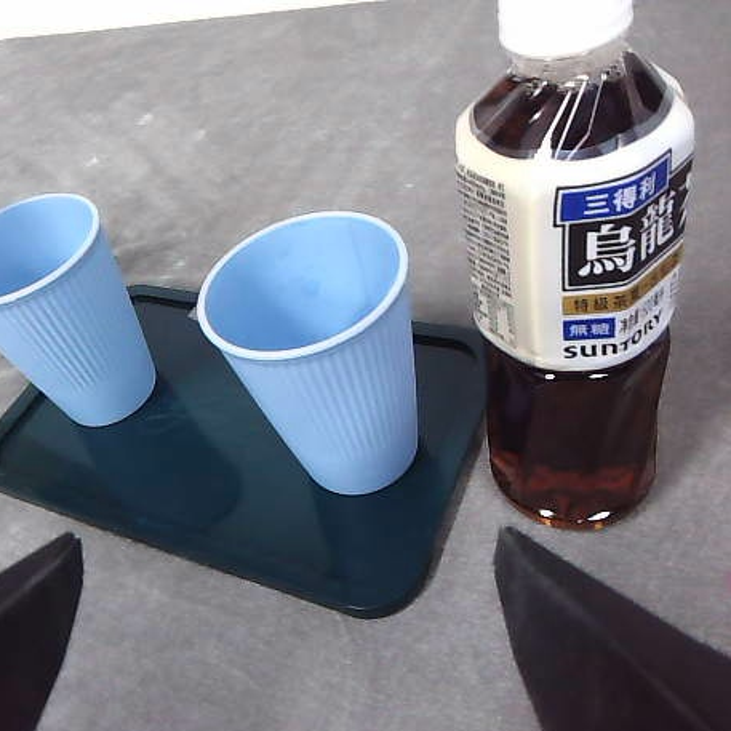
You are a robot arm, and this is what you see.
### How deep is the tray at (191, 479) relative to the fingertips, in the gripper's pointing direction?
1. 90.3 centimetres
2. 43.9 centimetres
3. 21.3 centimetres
3.

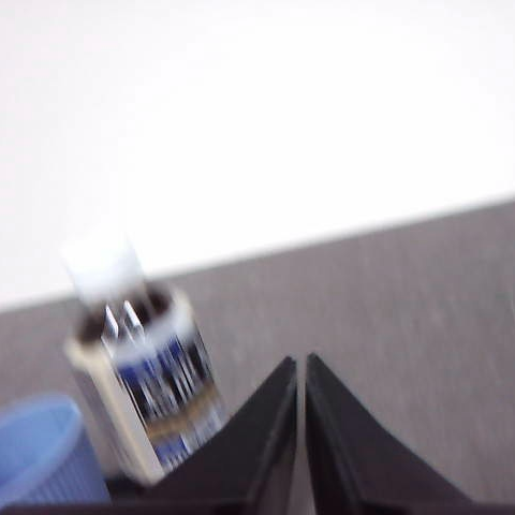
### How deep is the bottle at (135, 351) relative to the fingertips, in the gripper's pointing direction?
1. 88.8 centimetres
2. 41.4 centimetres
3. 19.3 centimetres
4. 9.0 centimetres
4.

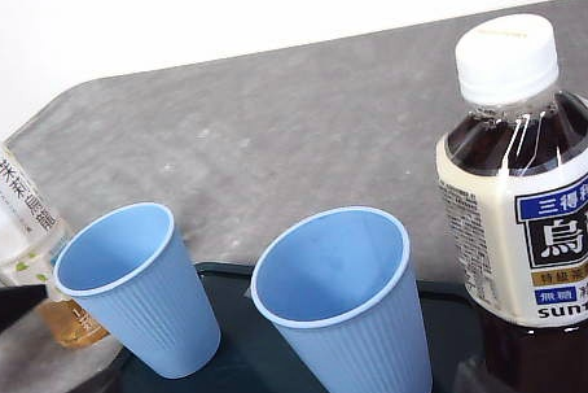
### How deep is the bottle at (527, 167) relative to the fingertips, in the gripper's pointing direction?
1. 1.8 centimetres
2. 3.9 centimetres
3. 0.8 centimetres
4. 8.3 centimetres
4.

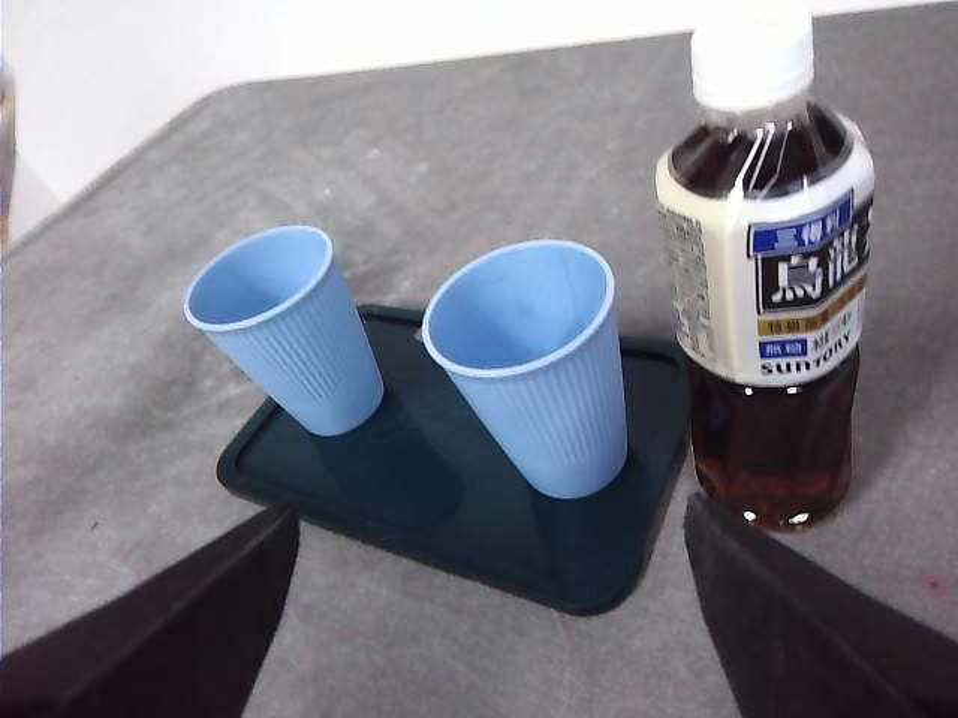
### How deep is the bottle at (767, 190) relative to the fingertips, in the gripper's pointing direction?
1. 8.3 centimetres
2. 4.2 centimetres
1.

